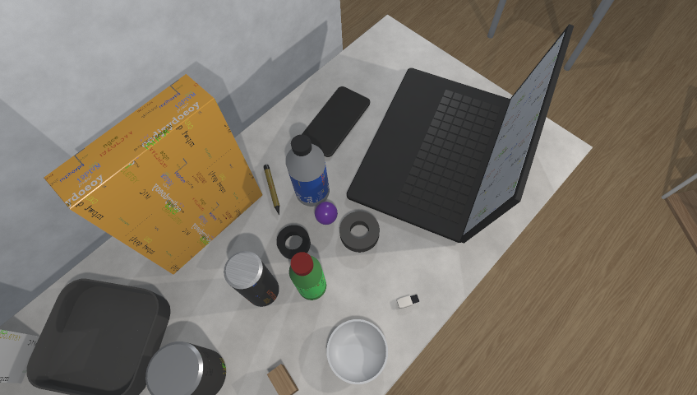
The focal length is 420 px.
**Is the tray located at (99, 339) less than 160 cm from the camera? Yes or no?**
yes

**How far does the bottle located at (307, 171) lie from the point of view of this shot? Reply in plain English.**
From the lens, the bottle located at (307, 171) is about 64.4 cm away.

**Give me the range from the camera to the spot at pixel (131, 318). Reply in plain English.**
The spot at pixel (131, 318) has a depth from the camera of 67.4 cm.

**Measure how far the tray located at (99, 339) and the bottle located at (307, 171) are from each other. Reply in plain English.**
A straight line from the tray located at (99, 339) to the bottle located at (307, 171) would be 42.3 cm long.

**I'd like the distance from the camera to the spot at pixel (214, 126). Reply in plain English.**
The spot at pixel (214, 126) has a depth from the camera of 54.6 cm.

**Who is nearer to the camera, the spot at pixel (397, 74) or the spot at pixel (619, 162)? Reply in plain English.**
Between the spot at pixel (397, 74) and the spot at pixel (619, 162), the one more in the foreground is the spot at pixel (397, 74).

